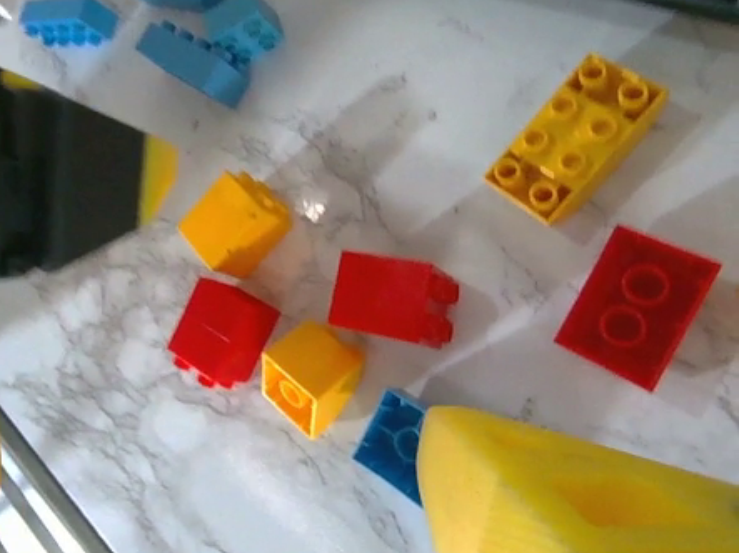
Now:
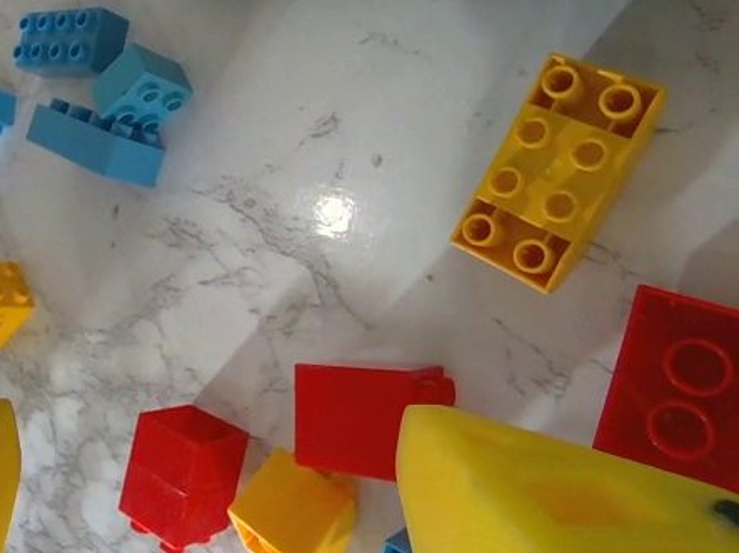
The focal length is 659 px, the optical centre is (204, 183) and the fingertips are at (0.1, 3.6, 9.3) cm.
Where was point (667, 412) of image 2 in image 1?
[616, 315]
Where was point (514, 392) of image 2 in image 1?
[504, 301]
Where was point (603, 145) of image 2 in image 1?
[613, 123]
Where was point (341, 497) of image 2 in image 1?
[352, 359]
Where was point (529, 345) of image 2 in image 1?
[523, 269]
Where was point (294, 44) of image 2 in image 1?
[381, 14]
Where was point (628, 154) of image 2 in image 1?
[629, 134]
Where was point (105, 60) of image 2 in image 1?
[213, 0]
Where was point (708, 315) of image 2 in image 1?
[662, 251]
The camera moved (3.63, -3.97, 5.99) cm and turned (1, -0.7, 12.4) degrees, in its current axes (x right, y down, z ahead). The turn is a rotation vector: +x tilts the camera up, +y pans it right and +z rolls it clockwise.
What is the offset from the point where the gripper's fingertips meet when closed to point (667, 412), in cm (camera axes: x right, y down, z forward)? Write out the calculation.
Match in image 1: (616, 315)
Lens distortion: small
Corrected for the turn = (616, 315) rotated by (-1, 0.7, -12.4) degrees = (649, 234)
Parallax in y = 234 − 412 = -178 px
Pixels from centre = 234 − 183 = 51 px
Depth = (focal length × move down − pixels from centre × move ahead) ÷ parallax = (659 × (-3.97) − 51 × 5.99) ÷ (-178) = (-2616.23 − 305.49) ÷ (-178) = -2921.72 ÷ (-178) = 16.4 cm
Right of the camera ≈ 11.7 cm
Down from the camera ≈ 5.8 cm
From the fingertips = (right, down, depth) − fingertips = (11.7, 5.8, 16.4) − (0.1, 3.6, 9.3) = (11.6, 2.2, 7.1) cm
Between the fingers? no
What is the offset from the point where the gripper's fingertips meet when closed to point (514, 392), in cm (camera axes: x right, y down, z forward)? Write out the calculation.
Match in image 1: (504, 301)
Lens distortion: small
Corrected for the turn = (504, 301) rotated by (-1, 0.7, -12.4) degrees = (534, 245)
Parallax in y = 245 − 392 = -147 px
Pixels from centre = 245 − 183 = 62 px
Depth = (focal length × move down − pixels from centre × move ahead) ÷ parallax = (659 × (-3.97) − 62 × 5.99) ÷ (-147) = (-2616.23 − 371.38) ÷ (-147) = -2987.61 ÷ (-147) = 20.3 cm
Right of the camera = (x − centre x) × depth ÷ focal length = (514 − 204) × 20.3 ÷ 659 = 9.5 cm
Down from the camera = (y − centre y) × depth ÷ focal length = (392 − 183) × 20.3 ÷ 659 = 6.4 cm
From the fingertips = (right, down, depth) − fingertips = (9.5, 6.4, 20.3) − (0.1, 3.6, 9.3) = (9.4, 2.8, 11.0) cm
Between the fingers? no
